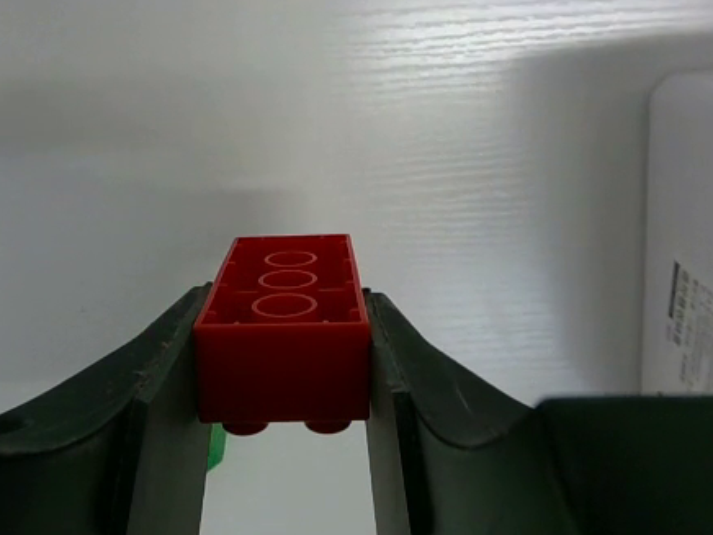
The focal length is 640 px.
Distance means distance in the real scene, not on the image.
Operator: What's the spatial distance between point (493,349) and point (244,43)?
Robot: About 14.1 cm apart.
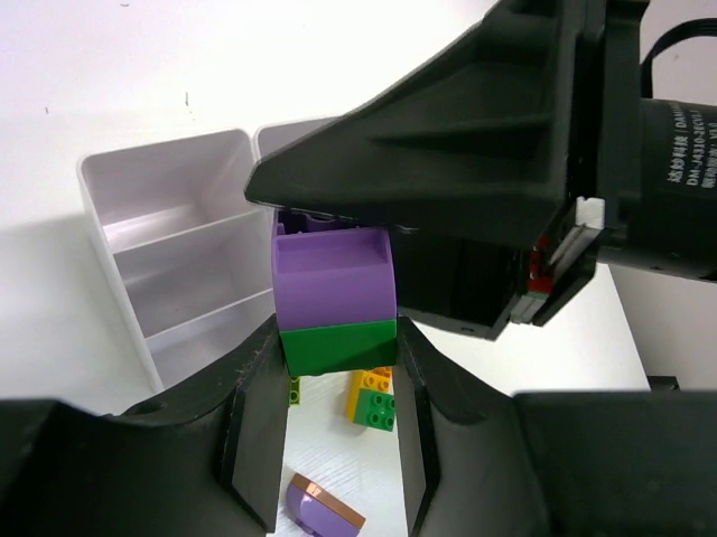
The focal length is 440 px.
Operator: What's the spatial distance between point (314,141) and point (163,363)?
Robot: About 27.9 cm apart.
